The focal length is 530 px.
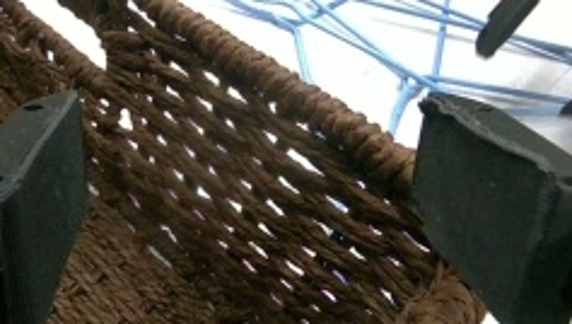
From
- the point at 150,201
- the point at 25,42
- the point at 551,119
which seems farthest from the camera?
the point at 551,119

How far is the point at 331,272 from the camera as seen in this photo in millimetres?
158

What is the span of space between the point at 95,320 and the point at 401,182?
13.8 cm

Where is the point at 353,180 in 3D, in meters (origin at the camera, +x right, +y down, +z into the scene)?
(0.017, 0.005, 0.140)

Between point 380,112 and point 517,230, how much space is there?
9.96 inches

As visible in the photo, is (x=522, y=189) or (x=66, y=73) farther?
(x=66, y=73)

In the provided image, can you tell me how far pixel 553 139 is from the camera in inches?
13.74

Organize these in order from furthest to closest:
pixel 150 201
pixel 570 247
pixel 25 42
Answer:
pixel 25 42
pixel 150 201
pixel 570 247

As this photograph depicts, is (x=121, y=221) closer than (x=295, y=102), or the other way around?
(x=295, y=102)

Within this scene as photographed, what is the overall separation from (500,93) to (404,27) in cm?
8.6

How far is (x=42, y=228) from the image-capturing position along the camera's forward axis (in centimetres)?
8.3

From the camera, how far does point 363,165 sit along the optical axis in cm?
13.4

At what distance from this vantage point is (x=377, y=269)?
0.478 ft

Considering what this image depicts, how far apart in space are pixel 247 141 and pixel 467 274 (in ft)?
0.27

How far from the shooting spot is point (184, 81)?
0.17 m

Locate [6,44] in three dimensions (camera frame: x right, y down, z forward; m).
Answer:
(-0.139, -0.059, 0.246)

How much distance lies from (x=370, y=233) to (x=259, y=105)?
4.7 cm

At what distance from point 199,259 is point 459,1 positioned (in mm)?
348

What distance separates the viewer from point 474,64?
39.5 centimetres

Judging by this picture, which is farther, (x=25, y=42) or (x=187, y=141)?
(x=25, y=42)

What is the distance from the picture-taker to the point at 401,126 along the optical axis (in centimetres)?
32.8

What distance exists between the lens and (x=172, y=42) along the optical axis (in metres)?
0.17

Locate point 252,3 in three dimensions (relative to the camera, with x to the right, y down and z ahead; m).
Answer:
(-0.026, -0.118, 0.395)
